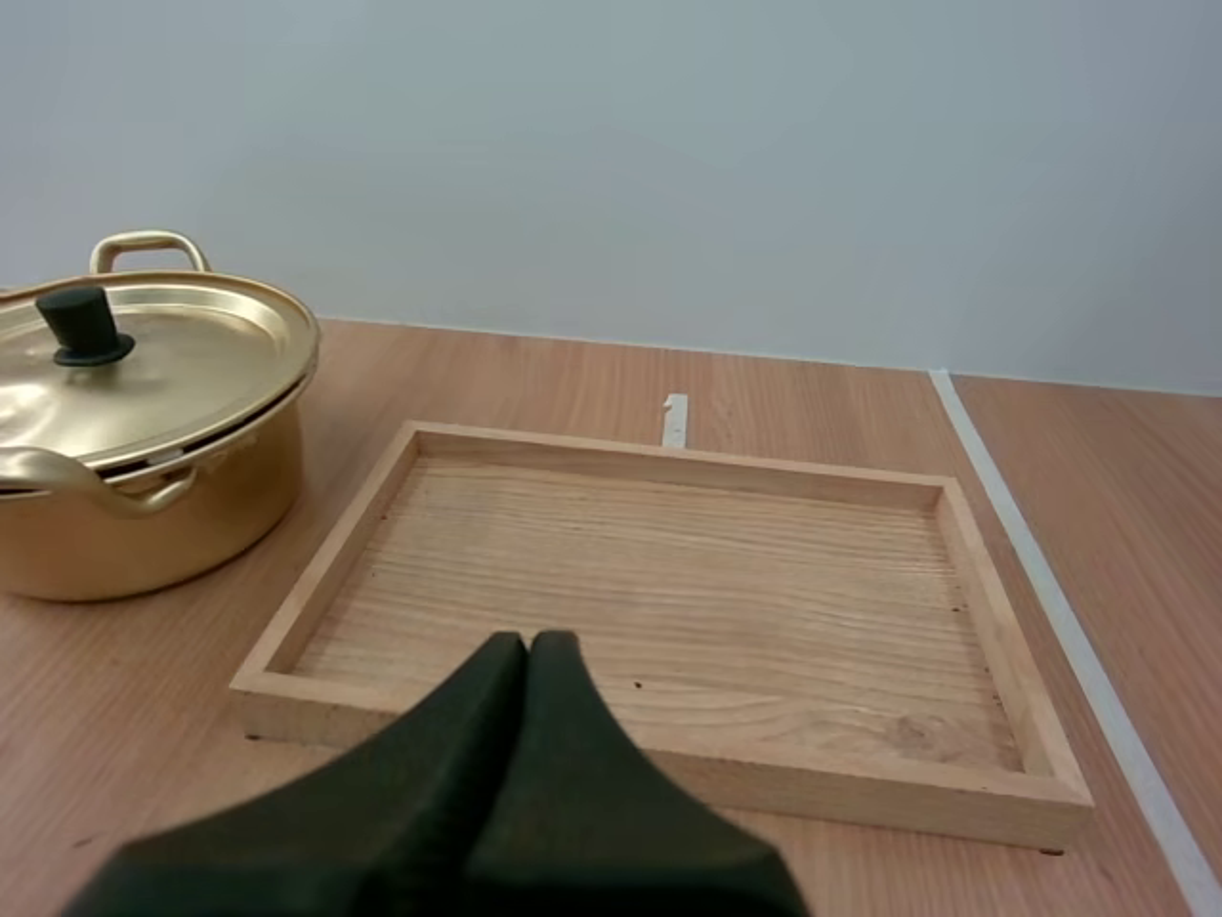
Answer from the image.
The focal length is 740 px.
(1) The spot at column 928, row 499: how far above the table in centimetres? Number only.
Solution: 1.6
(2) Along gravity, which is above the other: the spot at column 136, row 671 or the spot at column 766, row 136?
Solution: spot at column 766, row 136
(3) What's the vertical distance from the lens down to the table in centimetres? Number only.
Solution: 21.8
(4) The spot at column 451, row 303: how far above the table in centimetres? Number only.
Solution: 1.8
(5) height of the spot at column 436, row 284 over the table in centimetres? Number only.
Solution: 3.0
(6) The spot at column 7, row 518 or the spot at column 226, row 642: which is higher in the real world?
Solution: spot at column 7, row 518
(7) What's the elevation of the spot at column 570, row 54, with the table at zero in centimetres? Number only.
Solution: 16.6
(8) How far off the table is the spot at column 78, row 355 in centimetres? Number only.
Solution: 8.0
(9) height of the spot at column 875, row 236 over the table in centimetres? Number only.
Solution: 8.2
